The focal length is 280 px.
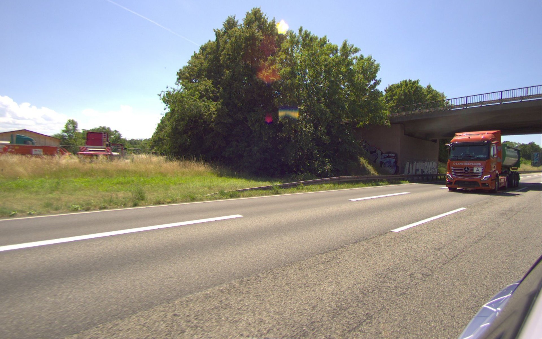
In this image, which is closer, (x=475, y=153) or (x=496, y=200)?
(x=496, y=200)

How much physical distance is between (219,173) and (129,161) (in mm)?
6858

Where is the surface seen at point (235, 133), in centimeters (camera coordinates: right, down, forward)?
(-297, -298, 2617)

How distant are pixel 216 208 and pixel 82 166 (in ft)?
40.0

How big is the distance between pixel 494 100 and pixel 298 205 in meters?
22.4

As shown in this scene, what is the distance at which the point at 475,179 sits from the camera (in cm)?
1681

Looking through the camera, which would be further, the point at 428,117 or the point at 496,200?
the point at 428,117

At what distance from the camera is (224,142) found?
2772 centimetres

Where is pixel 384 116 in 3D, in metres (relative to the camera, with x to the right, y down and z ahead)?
(11.62, -4.76, 27.86)

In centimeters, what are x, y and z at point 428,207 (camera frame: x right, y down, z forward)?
(580, 143, 1007)

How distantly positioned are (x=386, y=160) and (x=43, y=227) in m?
31.1

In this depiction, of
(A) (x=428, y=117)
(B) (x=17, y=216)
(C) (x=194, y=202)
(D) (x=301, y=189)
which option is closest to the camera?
(B) (x=17, y=216)

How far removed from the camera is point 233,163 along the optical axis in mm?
26992

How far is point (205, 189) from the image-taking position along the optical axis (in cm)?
1330

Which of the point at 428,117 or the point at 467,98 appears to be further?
the point at 428,117

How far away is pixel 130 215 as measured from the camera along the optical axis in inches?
311

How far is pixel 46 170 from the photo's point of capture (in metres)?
14.9

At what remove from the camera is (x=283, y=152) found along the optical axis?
2554 cm

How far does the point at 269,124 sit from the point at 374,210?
17063 millimetres

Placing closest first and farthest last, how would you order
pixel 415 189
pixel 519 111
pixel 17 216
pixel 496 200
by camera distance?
1. pixel 17 216
2. pixel 496 200
3. pixel 415 189
4. pixel 519 111

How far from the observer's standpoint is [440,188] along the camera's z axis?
731 inches

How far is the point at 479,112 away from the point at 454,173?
35.8 feet

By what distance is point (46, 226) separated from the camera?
6525 mm
